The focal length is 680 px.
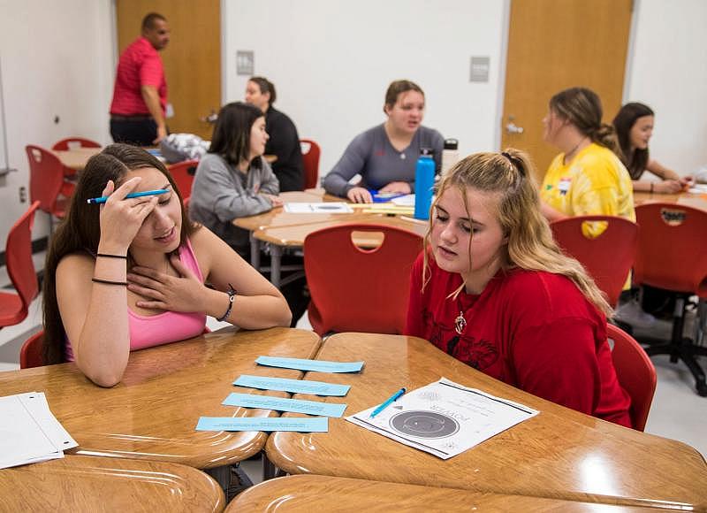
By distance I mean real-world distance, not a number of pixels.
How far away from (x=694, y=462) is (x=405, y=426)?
48 centimetres

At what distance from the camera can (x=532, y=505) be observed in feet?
3.24

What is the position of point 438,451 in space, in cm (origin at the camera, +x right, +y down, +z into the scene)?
(14, 32, 112)

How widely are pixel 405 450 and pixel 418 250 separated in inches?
46.6

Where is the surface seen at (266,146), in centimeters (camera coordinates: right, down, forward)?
(-60, -75, 465)

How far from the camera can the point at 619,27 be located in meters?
5.77

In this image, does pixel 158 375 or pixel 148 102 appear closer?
pixel 158 375

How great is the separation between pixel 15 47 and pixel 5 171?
0.90m

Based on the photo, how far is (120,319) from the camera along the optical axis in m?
1.42

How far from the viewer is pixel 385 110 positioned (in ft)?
12.2

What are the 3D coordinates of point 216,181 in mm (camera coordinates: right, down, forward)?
(-610, -332, 3020)

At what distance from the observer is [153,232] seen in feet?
5.14

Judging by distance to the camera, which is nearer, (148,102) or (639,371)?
(639,371)

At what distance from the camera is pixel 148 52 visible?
17.9 feet

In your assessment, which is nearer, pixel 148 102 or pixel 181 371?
pixel 181 371

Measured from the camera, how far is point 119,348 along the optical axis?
1.39 meters

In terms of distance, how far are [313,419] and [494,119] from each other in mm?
5321

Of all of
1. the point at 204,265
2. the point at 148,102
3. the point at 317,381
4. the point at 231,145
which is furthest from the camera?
the point at 148,102

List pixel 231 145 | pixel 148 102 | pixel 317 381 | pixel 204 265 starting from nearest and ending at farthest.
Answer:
1. pixel 317 381
2. pixel 204 265
3. pixel 231 145
4. pixel 148 102

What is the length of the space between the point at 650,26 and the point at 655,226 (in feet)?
10.9

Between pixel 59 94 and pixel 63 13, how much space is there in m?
0.65

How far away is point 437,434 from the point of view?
3.88ft

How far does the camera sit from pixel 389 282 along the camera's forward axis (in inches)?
91.2
